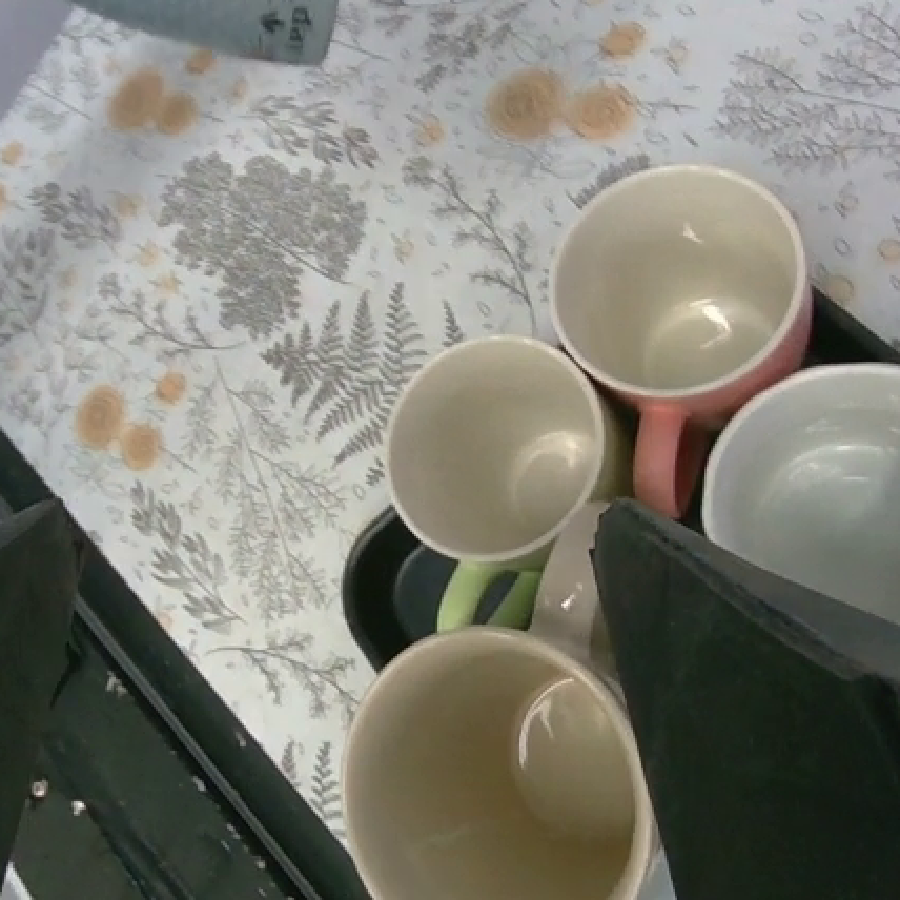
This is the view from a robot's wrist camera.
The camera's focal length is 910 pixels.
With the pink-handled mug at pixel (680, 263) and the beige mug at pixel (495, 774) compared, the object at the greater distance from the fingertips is the pink-handled mug.
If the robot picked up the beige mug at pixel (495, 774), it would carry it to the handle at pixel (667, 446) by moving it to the right in the frame.
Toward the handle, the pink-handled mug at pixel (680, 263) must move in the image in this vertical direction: down.
